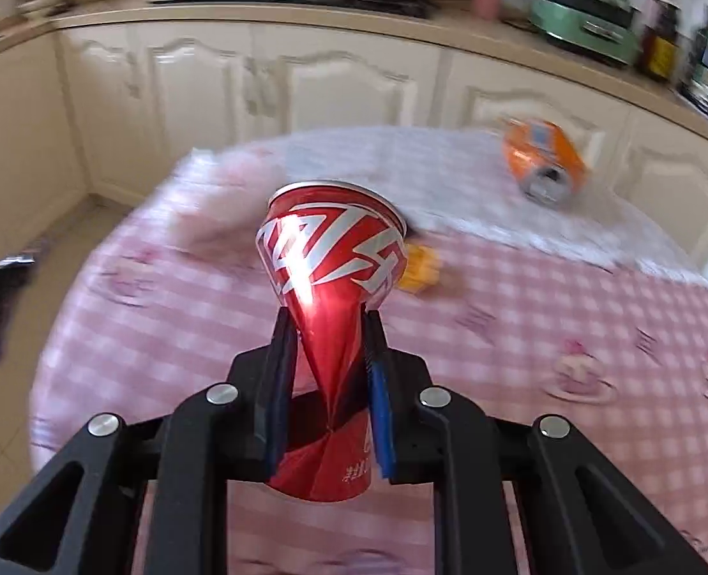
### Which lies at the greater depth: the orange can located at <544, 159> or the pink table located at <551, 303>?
the orange can

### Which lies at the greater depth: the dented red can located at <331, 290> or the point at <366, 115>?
the point at <366, 115>

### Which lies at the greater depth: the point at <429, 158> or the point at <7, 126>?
the point at <7, 126>

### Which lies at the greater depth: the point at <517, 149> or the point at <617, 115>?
the point at <617, 115>

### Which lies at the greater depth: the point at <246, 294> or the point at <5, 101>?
the point at <5, 101>

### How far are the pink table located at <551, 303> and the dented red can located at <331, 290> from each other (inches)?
8.6 inches

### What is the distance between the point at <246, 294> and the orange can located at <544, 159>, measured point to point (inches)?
11.1 inches

